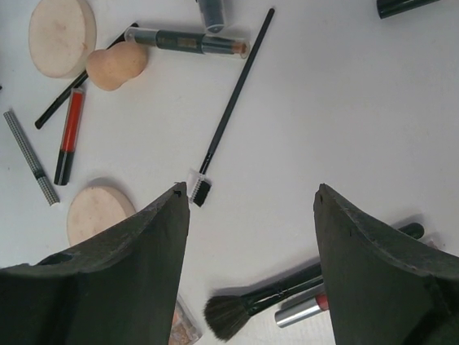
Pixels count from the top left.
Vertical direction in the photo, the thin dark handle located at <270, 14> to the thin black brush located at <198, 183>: down.
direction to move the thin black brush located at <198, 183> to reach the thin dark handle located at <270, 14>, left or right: right
